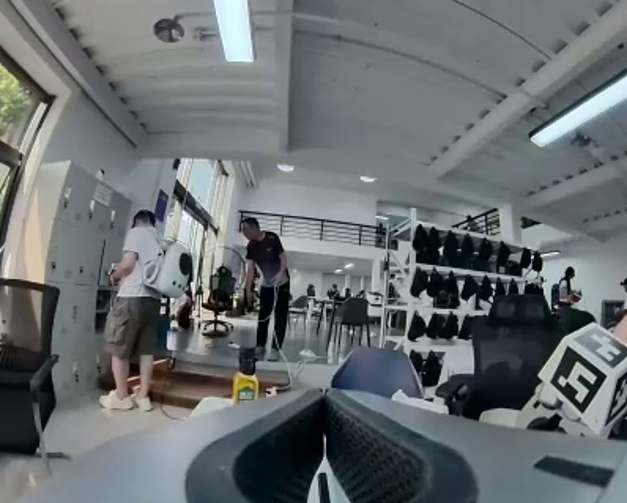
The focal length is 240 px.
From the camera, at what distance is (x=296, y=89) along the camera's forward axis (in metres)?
1.972

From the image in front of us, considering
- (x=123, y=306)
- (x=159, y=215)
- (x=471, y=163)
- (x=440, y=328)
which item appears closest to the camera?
(x=123, y=306)

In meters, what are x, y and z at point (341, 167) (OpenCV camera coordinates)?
(0.323, -0.997, 2.764)

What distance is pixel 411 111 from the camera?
206.5 cm

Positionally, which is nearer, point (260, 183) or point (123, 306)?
point (123, 306)

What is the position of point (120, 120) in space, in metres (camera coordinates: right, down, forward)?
(-2.089, -1.462, 2.049)

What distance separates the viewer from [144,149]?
2.566 metres

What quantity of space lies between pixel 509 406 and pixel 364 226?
4.381m

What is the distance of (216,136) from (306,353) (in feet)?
9.603

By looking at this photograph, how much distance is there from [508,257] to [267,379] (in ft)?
9.576

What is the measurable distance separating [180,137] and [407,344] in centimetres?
339.4

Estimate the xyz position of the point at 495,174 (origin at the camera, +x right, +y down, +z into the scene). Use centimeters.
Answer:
(246.6, -110.5, 273.0)

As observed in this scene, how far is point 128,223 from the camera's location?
2.061m

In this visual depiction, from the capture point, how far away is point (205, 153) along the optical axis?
2.637 meters

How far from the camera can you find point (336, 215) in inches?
195.86

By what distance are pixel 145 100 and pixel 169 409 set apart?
293.6 cm

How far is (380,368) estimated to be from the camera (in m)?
1.071

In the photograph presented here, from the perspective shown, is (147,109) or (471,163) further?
(471,163)

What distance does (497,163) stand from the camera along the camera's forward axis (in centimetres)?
250.9

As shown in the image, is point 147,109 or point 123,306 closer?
point 123,306

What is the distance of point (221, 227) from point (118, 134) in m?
2.935

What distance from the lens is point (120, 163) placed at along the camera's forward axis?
2.295 meters

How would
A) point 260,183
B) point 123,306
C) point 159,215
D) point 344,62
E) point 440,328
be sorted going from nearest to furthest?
1. point 123,306
2. point 344,62
3. point 440,328
4. point 159,215
5. point 260,183
